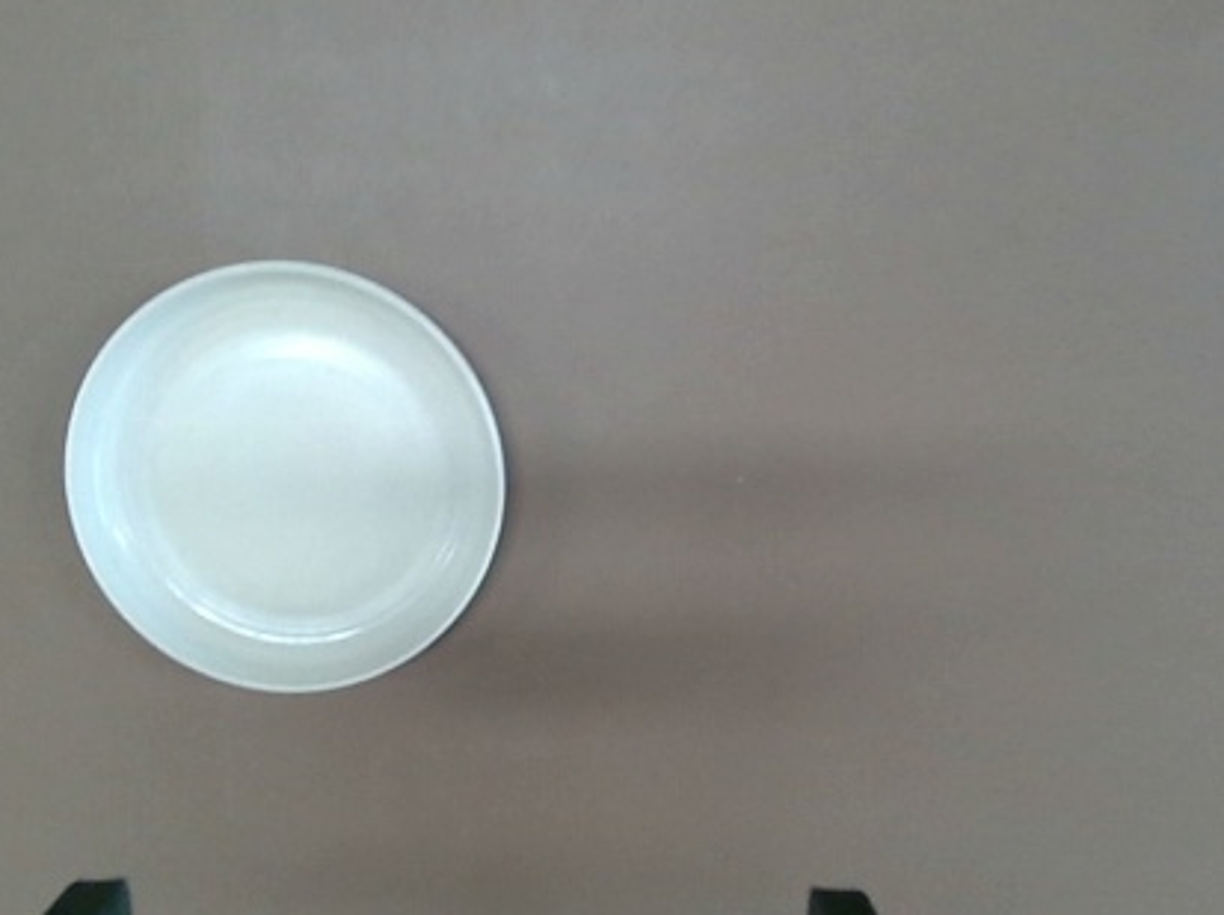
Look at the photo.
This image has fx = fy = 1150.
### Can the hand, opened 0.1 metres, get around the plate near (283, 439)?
No.

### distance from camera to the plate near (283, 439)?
53.3 centimetres.

